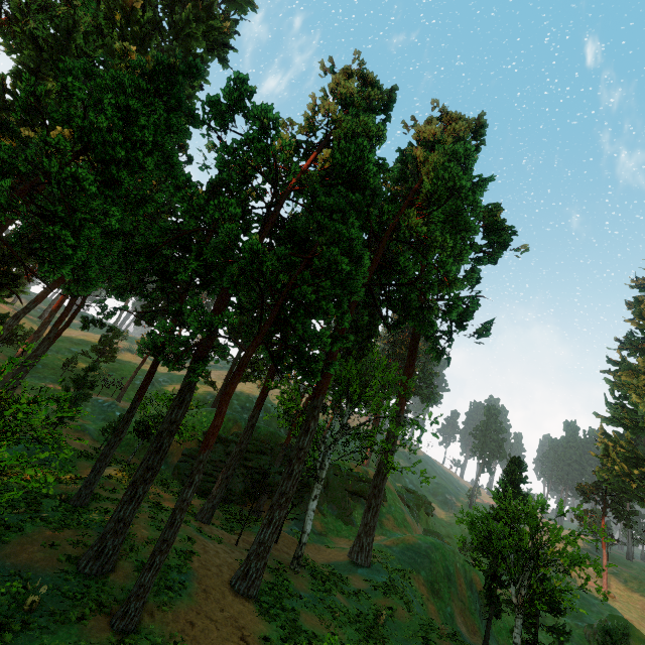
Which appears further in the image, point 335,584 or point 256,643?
point 335,584

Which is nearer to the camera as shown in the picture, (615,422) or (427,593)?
(427,593)

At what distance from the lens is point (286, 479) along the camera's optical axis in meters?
18.1

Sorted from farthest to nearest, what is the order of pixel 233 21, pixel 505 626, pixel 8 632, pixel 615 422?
pixel 615 422 > pixel 233 21 > pixel 505 626 > pixel 8 632

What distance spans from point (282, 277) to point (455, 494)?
271 feet

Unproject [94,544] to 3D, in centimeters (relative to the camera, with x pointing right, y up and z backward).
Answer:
(-942, -917, -1330)

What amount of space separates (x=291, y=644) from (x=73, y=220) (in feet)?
64.2

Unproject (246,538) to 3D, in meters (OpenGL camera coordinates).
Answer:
(-5.84, -16.58, -24.73)

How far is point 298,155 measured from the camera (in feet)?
90.8

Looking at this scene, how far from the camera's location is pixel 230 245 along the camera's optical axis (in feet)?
51.3

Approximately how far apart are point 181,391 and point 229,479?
43.7ft

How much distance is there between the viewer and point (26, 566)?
12.1 m

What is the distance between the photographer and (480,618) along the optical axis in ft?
107

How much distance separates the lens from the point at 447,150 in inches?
1001

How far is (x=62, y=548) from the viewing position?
44.8 feet

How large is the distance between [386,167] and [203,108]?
11.9 meters

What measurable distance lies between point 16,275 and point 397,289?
36.8 m

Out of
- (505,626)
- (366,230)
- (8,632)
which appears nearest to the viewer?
(8,632)

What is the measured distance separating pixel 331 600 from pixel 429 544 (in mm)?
19541

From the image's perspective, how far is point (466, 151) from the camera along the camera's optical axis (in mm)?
24062

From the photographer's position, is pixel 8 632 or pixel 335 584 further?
pixel 335 584

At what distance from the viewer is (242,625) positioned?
13.8 m

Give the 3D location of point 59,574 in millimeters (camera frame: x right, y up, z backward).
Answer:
(-9940, -9559, -12211)
